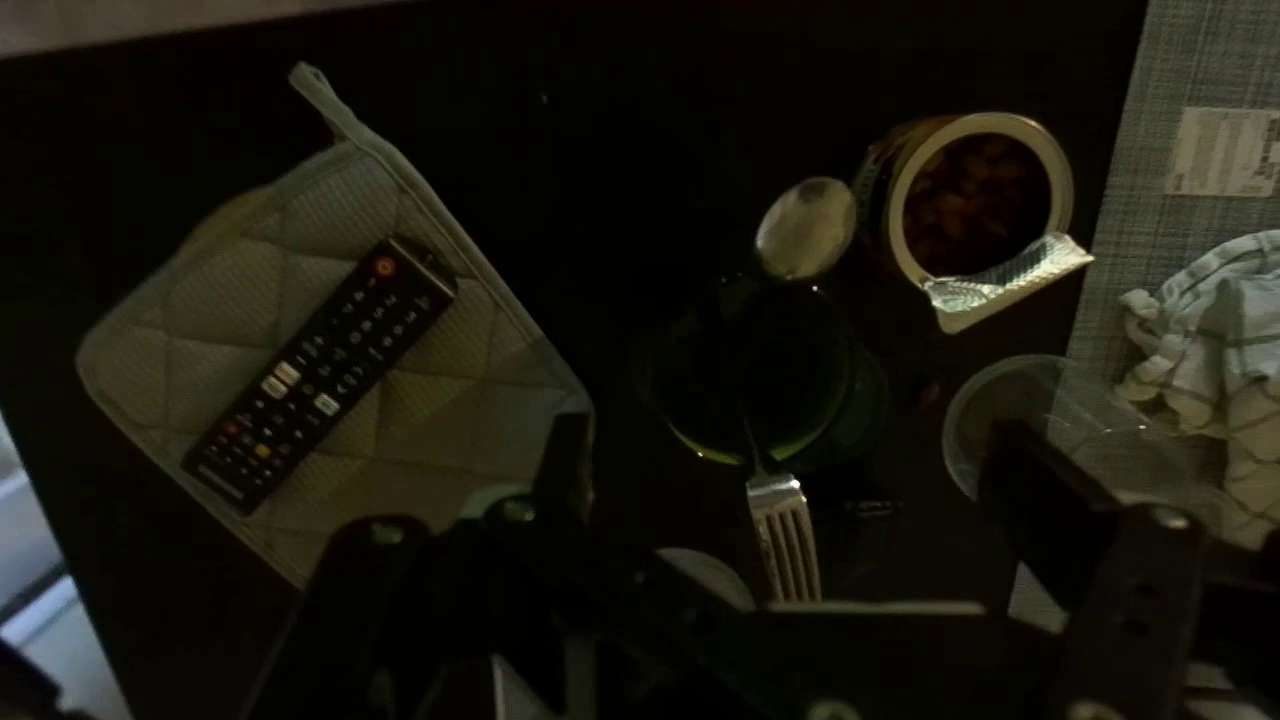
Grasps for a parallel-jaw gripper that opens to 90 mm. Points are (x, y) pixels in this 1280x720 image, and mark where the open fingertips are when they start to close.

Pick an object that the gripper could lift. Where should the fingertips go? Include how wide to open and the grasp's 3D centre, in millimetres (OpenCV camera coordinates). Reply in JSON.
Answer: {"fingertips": [[263, 339], [367, 423]], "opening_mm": 65, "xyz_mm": [-169, 10, 377]}

